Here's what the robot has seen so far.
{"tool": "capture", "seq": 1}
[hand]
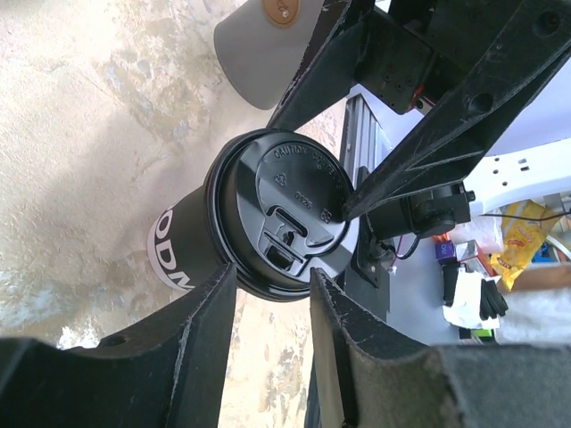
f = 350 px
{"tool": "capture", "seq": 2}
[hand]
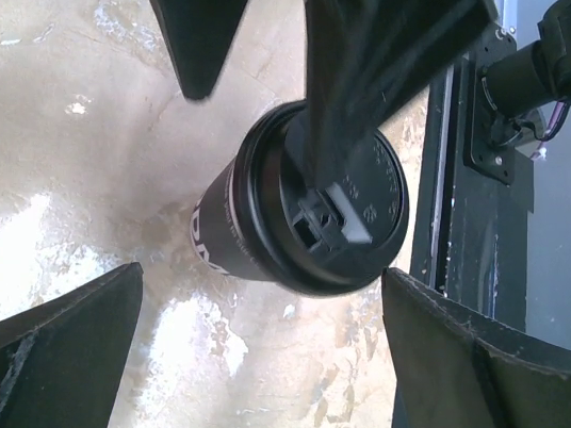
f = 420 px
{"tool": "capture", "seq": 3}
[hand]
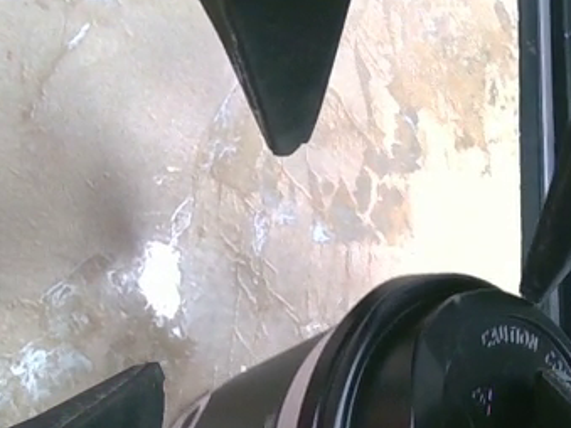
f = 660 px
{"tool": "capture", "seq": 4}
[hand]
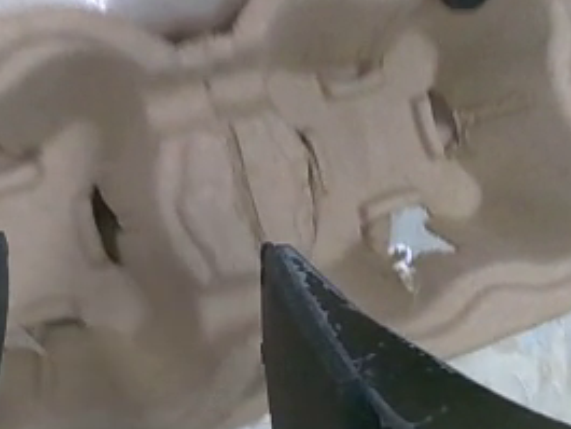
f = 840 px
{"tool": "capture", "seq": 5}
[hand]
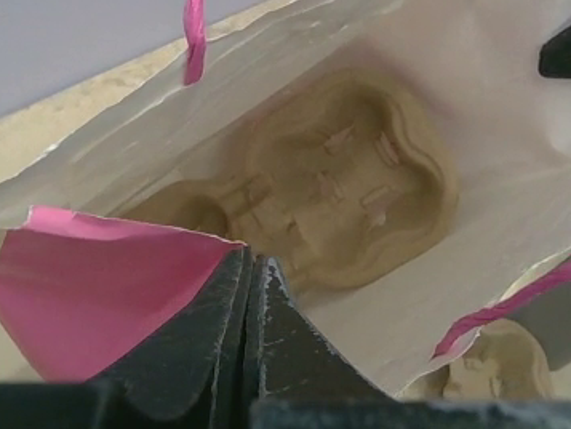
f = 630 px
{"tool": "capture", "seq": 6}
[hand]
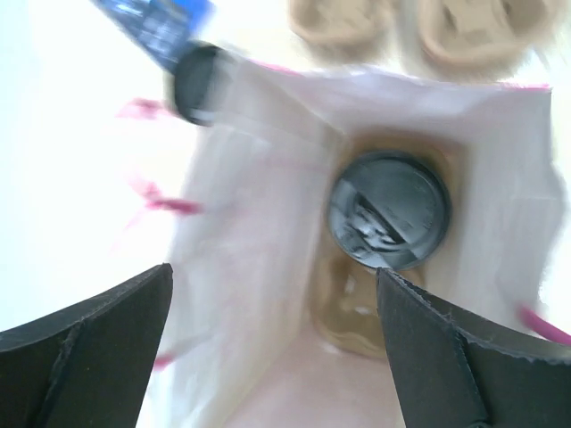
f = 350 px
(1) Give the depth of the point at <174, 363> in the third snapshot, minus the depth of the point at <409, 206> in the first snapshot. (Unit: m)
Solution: -0.254 m
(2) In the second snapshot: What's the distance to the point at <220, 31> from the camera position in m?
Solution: roughly 0.181 m
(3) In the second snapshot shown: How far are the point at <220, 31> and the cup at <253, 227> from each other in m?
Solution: roughly 0.090 m
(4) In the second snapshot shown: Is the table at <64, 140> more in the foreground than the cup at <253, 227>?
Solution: no
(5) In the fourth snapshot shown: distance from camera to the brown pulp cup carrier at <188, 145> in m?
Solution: roughly 0.190 m
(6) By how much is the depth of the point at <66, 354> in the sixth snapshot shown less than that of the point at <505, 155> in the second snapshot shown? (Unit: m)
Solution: 0.366 m
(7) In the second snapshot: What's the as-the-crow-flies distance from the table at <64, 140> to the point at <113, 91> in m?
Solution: roughly 0.044 m
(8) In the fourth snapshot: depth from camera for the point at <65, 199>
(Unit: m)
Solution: roughly 0.206 m
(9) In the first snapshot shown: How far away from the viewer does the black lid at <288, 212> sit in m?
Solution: roughly 0.167 m
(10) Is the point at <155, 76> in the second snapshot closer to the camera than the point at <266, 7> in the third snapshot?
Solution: no
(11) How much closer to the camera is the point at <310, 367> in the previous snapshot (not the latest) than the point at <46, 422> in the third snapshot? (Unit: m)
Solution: 0.029 m
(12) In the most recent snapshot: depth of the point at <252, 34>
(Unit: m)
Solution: roughly 0.430 m
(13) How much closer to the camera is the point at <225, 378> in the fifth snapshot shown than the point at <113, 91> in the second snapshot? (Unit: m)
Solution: 0.176 m
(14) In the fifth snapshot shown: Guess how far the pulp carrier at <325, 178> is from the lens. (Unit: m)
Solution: roughly 0.254 m
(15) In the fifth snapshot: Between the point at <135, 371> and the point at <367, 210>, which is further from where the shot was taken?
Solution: the point at <367, 210>
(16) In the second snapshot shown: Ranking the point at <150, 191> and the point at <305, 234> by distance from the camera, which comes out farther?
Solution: the point at <150, 191>
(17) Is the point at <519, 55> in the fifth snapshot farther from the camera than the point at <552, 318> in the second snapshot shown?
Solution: no
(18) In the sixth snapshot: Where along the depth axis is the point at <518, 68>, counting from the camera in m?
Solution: roughly 0.336 m
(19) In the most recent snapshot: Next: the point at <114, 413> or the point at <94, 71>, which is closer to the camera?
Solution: the point at <114, 413>
